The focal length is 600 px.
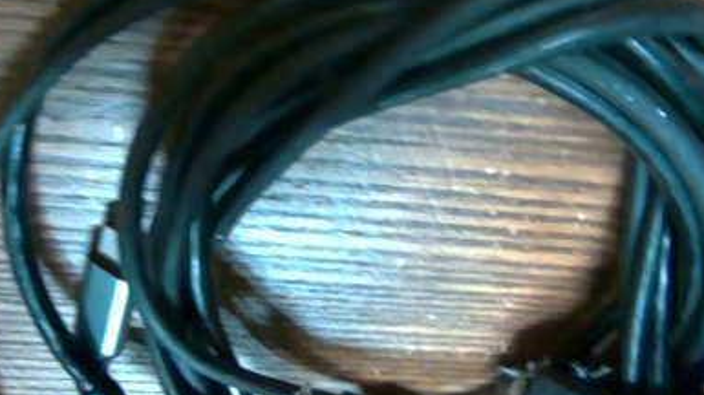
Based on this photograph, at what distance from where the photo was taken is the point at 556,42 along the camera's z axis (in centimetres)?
8.2

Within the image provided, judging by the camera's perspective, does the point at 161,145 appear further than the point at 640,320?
No

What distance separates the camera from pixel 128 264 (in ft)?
0.320

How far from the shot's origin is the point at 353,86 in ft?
0.276

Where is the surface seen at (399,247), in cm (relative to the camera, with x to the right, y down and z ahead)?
(0.9, 1.0, 12.0)

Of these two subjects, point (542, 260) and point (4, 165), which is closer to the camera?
point (4, 165)

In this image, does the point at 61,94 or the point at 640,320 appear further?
the point at 640,320

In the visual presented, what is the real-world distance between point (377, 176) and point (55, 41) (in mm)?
58

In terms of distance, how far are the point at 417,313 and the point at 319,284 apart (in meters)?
0.024

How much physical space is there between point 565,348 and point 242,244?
0.268ft

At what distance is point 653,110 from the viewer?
0.093 metres

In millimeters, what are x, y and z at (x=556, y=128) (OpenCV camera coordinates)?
(36, -12, 110)

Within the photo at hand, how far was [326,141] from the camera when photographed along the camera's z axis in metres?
0.104

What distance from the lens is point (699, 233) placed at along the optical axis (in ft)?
0.347

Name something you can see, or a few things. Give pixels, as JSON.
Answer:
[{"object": "black cables", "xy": [461, 17]}]

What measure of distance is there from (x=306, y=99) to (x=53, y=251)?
2.32 inches

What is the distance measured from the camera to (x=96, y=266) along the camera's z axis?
10.5 cm

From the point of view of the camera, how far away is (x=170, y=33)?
8.9 centimetres
